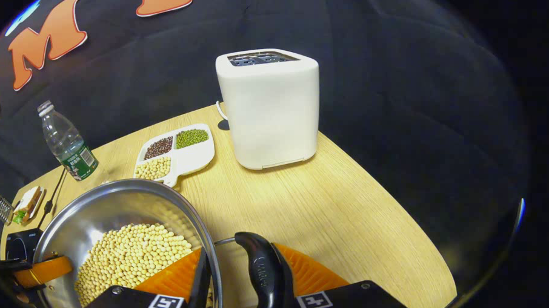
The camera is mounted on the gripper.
Tell me how far into the scene the point at 148,93 sits, measured from the camera.
A: 9 inches
B: 37 inches
C: 5 inches
D: 18 inches
=> D
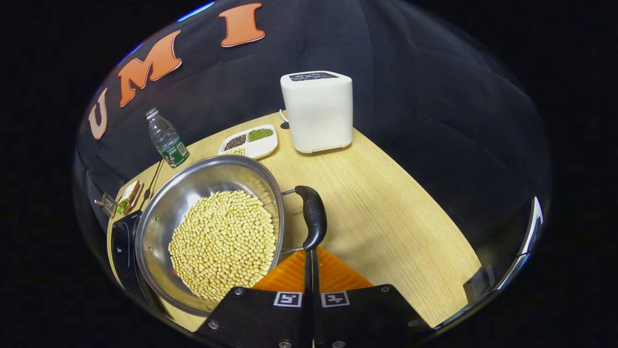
Tell me how far into the scene the pot at 208,220 sits, measured from the camera.
A: 5 inches
B: 8 inches
=> B
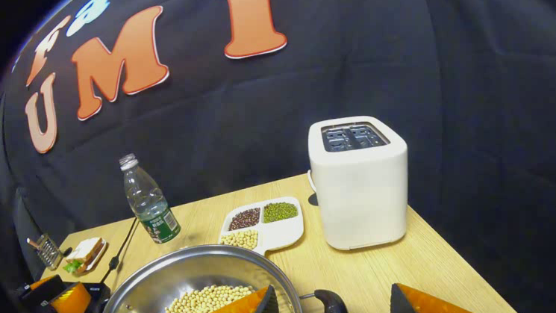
Tell me how far into the scene the point at 278,87 sits, measured from the camera.
A: 14 inches
B: 25 inches
=> B
